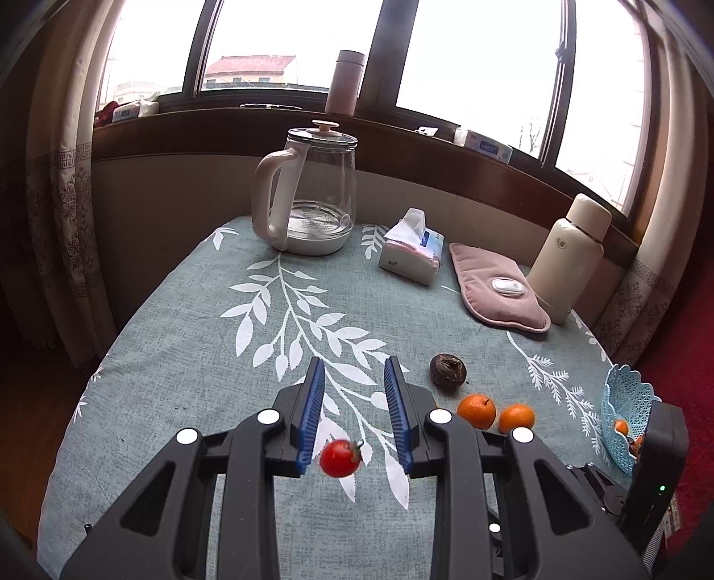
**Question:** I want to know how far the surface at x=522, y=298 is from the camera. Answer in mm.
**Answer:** Maybe 396 mm.

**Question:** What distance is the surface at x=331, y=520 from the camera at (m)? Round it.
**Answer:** Maybe 0.15 m.

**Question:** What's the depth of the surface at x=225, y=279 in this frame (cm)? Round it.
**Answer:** 32 cm or so.

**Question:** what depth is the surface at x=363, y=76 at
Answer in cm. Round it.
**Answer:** About 55 cm.

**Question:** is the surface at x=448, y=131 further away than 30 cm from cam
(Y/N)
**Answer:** Y

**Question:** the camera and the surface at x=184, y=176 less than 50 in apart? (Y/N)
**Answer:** Y

